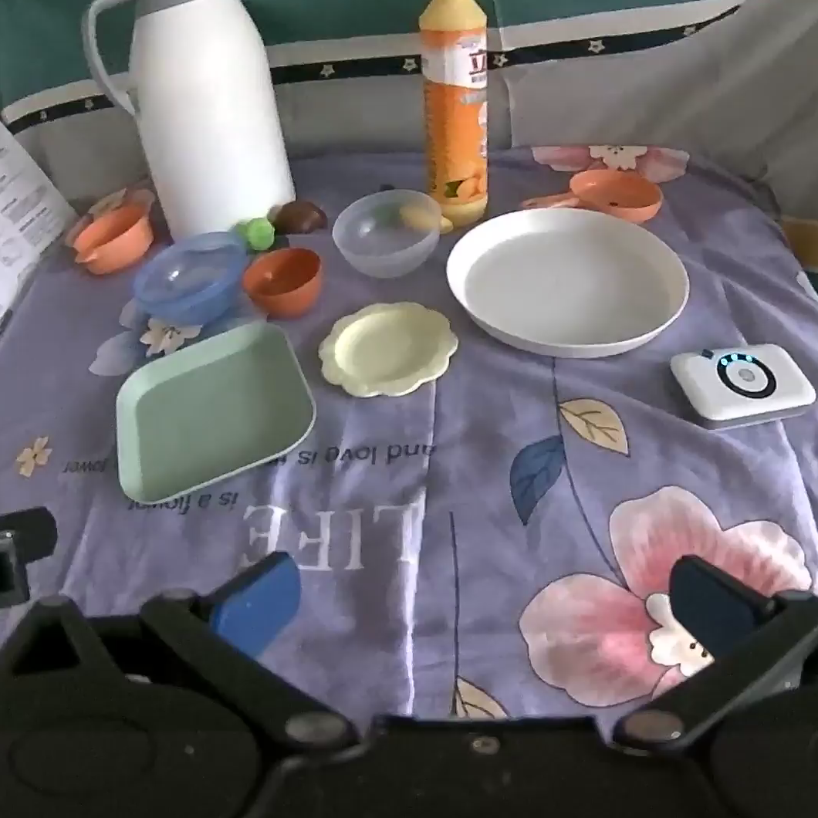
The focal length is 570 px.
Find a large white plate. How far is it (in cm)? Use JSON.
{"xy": [579, 285], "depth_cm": 44.8}
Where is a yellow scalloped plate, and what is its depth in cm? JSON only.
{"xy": [386, 347], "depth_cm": 41.0}
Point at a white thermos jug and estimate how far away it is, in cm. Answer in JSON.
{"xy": [201, 103], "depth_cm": 41.5}
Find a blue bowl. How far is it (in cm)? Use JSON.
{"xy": [172, 295], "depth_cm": 43.6}
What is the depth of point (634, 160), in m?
0.566
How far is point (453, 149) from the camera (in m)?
0.461
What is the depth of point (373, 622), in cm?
27.4
